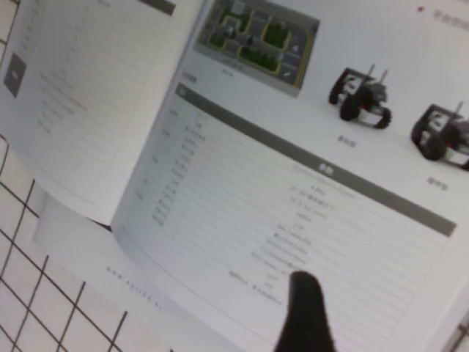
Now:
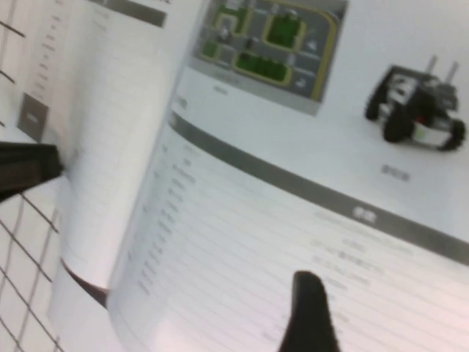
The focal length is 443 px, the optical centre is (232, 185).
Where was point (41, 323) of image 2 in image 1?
[25, 254]
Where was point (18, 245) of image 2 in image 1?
[2, 188]
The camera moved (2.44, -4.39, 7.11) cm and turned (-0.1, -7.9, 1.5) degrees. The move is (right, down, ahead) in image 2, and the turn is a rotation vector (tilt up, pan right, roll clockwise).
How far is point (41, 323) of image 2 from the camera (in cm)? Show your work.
Same point in image 1: (25, 254)
Lens distortion: small
Without the rotation = (25, 254) rotated by (0.1, 7.9, -1.5) degrees = (97, 254)
Parallax in y = 254 − 323 = -69 px
Pixels from centre = 254 − 185 = 69 px
Depth = (focal length × move down − pixels from centre × move ahead) / parallax = (443 × (-4.39) − 69 × 7.11) / (-69) = (-1944.77 − 490.59) / (-69) = -2435.36 / (-69) = 35.3 cm
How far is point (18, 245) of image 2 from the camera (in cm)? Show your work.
Same point in image 1: (2, 188)
Lens distortion: small
Without the rotation = (2, 188) rotated by (0.1, 7.9, -1.5) degrees = (75, 192)
Parallax in x = 75 − 18 = 57 px
Pixels from centre = 75 − 232 = -157 px
Depth = (focal length × move right − pixels from centre × move ahead) / parallax = (443 × 2.44 − (-157) × 7.11) / 57 = (1080.92 − (-1116.27)) / 57 = 2197.19 / 57 = 38.5 cm
